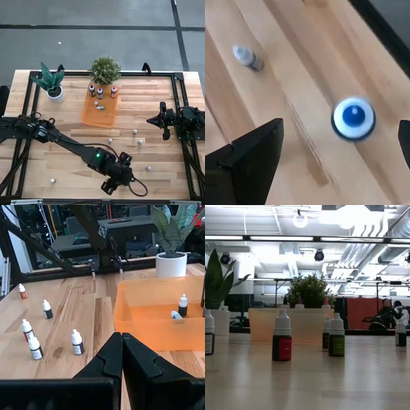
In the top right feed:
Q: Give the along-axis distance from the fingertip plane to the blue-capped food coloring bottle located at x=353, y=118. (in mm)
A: 22 millimetres
